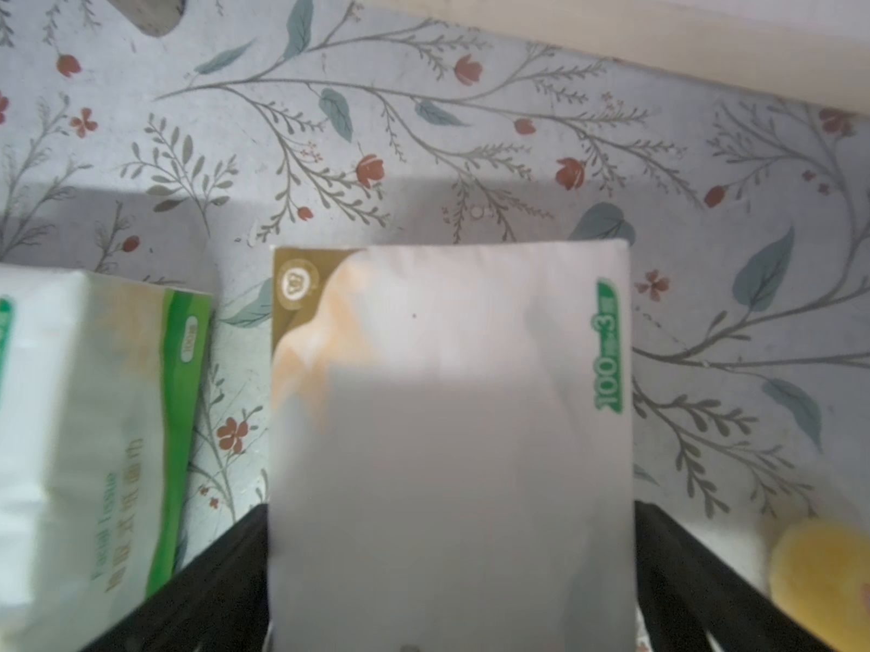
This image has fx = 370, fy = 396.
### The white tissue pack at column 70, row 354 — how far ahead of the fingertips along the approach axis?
2.0 centimeters from the fingertips.

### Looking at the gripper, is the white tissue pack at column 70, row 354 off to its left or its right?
Left, no doubt.

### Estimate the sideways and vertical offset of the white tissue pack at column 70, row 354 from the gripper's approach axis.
Move the gripper 10.4 centimeters to the left and 3.6 centimeters up.

